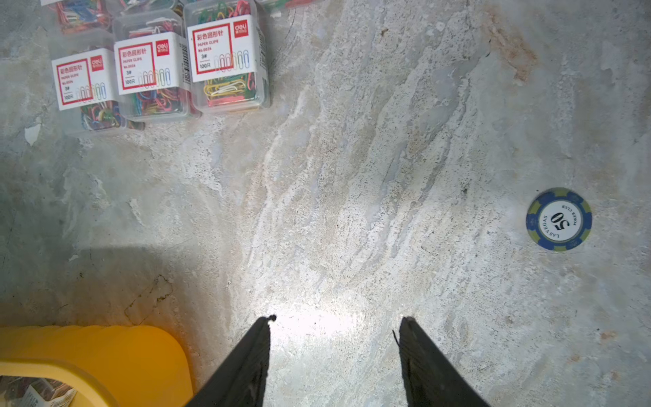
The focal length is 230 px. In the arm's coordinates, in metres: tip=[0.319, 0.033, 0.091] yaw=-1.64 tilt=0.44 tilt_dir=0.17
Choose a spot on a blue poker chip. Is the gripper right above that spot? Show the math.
Blue poker chip: at (559, 215)
Spot straight below the gripper: (344, 266)
Error right in the picture ≈ 0.152 m
Error up in the picture ≈ 0.041 m
Picture right, in the arm's axes = (cos(yaw), sin(yaw)) = (cos(-1.64), sin(-1.64)) = (-0.069, -0.998)
Picture up, in the arm's axes = (-sin(yaw), cos(yaw)) = (0.998, -0.069)
Move = error right × picture right + error up × picture up = 0.152 × (-0.069, -0.998) + 0.041 × (0.998, -0.069) = (0.030, -0.155) m
Goal = tip + move = (0.319, 0.033) + (0.030, -0.155) = (0.349, -0.122) m
Length of the move = √(0.030² + (-0.155)²) = 0.158 m
Lined up (within 0.02 m)? 0.158 ≥ 0.02, so no
